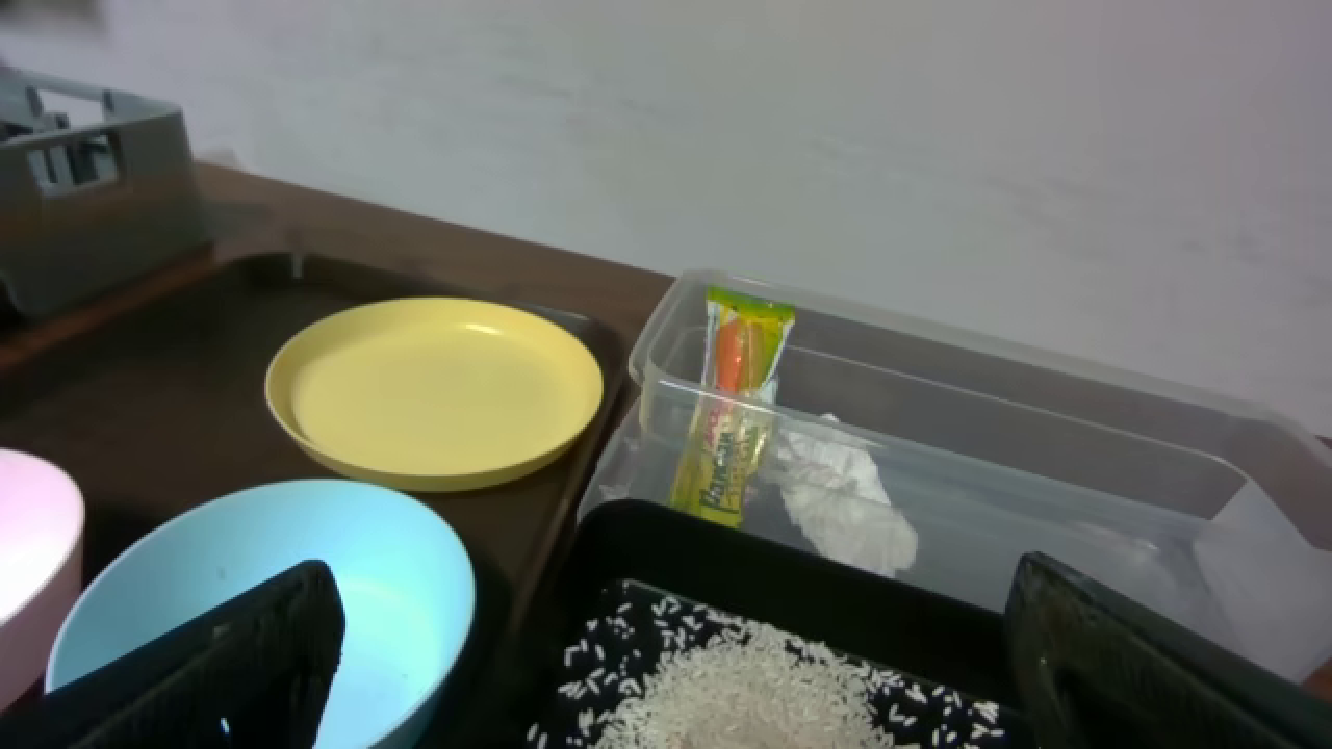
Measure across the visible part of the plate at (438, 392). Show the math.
Actual size ≈ 18.1 cm
Opposite edges: (267, 394), (602, 394)
Apparent size = 602 - 267 = 335 px
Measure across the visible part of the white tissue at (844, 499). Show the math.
Actual size ≈ 4.5 cm
Opposite edges: (798, 526), (879, 479)
Apparent size = sqrt((879 - 798)^2 + (526 - 479)^2) = 94 px
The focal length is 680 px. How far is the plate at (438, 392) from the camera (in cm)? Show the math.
Depth = focal length * actual size / apparent size = 680 * 18.1 / 335 = 36.7 cm
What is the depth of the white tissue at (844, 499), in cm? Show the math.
Depth = focal length * actual size / apparent size = 680 * 4.5 / 94 = 32.6 cm
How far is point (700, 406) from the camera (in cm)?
30.7
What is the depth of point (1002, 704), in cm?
28.0
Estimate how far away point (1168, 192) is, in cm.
49.7
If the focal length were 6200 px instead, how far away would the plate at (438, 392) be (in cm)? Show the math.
Depth = focal length * actual size / apparent size = 6200 * 18.1 / 335 = 335.0 cm
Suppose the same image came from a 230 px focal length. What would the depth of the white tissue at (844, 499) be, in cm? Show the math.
Depth = focal length * actual size / apparent size = 230 * 4.5 / 94 = 11.0 cm
